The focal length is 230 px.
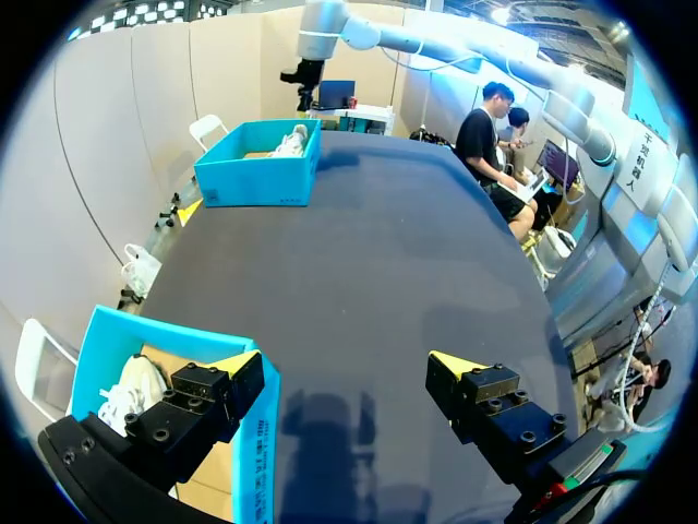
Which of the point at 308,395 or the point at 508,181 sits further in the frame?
the point at 508,181

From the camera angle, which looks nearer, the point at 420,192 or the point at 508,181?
the point at 420,192

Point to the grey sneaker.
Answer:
(130, 386)

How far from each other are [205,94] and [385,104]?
1.926m

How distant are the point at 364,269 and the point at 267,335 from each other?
0.740 ft

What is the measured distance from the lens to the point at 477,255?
1.694 feet

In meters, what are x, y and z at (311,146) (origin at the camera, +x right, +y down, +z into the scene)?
(-0.092, -0.314, 0.539)

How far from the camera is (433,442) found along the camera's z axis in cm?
25.6

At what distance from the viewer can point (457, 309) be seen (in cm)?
41.3

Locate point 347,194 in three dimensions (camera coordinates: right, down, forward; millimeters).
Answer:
(2, -203, 625)

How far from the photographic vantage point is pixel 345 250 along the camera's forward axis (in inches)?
19.22

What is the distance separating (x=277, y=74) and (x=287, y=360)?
9.173ft

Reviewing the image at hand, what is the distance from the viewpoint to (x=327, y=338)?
361 millimetres

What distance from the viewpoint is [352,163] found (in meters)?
0.764

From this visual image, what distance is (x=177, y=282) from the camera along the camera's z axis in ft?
1.301

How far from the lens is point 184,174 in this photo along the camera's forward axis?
1849 mm

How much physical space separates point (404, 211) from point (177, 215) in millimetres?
2105

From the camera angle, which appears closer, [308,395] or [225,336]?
[225,336]
